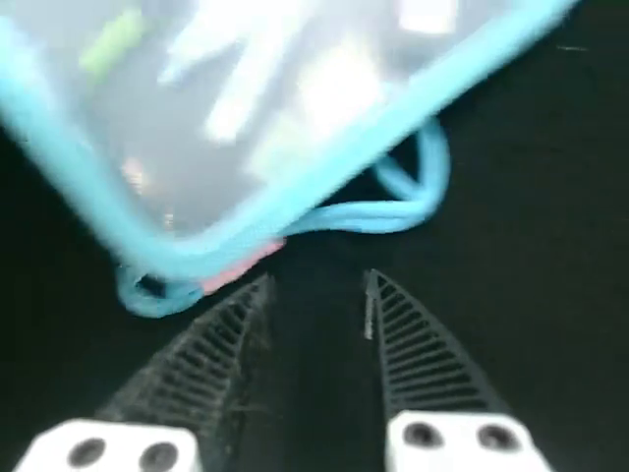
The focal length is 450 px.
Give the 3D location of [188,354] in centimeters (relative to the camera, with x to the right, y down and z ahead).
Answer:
(-2.7, 2.8, 10.0)

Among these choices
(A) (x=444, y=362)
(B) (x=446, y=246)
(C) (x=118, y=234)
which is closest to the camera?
(A) (x=444, y=362)

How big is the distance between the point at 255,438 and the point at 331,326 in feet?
0.163

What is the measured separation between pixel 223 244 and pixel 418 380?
0.271ft

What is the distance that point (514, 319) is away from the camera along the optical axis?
18.4 cm

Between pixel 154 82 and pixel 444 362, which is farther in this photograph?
pixel 154 82

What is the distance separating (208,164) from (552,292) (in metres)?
0.150

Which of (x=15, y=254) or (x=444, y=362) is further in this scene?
(x=15, y=254)

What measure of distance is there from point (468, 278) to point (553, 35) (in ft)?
0.372

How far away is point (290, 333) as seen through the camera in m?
0.170

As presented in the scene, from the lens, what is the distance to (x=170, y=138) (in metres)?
0.166

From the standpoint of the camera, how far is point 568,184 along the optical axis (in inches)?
7.54

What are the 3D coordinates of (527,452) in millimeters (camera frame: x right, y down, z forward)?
(36, 37, 74)

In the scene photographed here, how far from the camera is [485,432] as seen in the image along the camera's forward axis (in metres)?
0.079

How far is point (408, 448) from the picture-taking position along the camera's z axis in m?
0.075

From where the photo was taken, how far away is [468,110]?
7.34 inches

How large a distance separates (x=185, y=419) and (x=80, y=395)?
3.86 inches

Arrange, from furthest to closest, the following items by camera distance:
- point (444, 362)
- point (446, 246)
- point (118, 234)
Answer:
point (446, 246) → point (118, 234) → point (444, 362)

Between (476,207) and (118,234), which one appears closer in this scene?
(118,234)

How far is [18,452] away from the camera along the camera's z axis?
15.5 centimetres

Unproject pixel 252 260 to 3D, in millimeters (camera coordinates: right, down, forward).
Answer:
(-22, 11, 168)

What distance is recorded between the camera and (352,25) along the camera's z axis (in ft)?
0.589

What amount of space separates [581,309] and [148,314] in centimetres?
17.5
